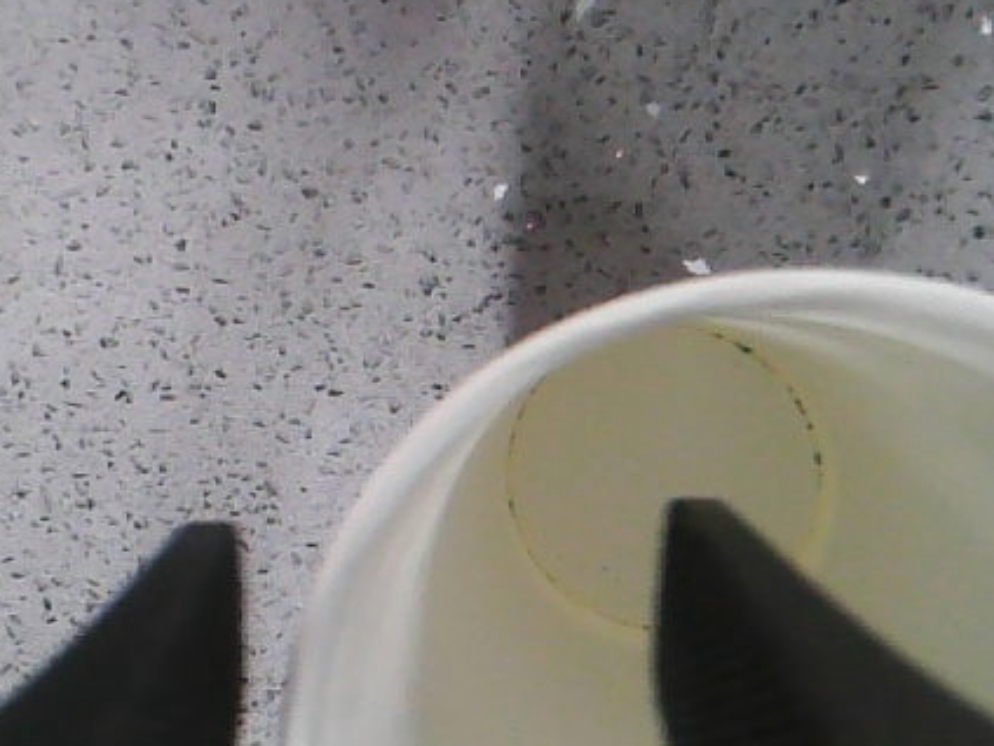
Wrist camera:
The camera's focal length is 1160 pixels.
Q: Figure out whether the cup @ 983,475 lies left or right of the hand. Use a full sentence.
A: For alignment with the cup @ 983,475, the direction of travel is right.
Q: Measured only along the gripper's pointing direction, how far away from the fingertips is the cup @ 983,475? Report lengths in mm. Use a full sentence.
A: Projected onto the approach axis, the distance from the fingertips to the cup @ 983,475 comes to 23 mm.
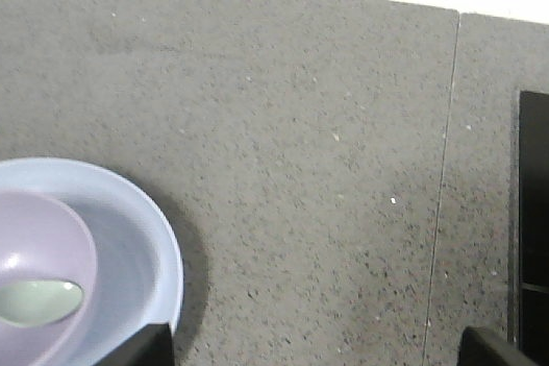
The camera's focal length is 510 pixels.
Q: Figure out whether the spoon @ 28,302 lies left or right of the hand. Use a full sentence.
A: For alignment with the spoon @ 28,302, the direction of travel is left.
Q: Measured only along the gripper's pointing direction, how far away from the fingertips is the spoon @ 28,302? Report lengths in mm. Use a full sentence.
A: Projected onto the approach axis, the distance from the fingertips to the spoon @ 28,302 comes to 189 mm.
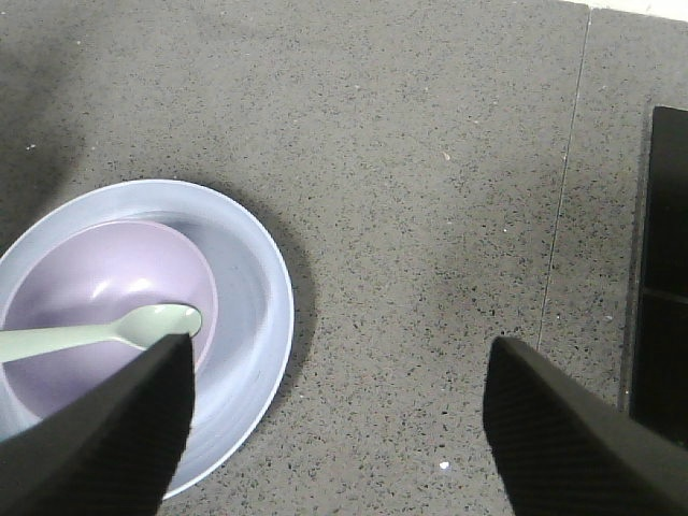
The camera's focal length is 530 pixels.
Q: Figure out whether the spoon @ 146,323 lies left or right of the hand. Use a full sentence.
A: For alignment with the spoon @ 146,323, the direction of travel is left.
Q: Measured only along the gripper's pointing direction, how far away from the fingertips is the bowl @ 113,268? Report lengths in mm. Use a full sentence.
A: Projected onto the approach axis, the distance from the fingertips to the bowl @ 113,268 comes to 249 mm.
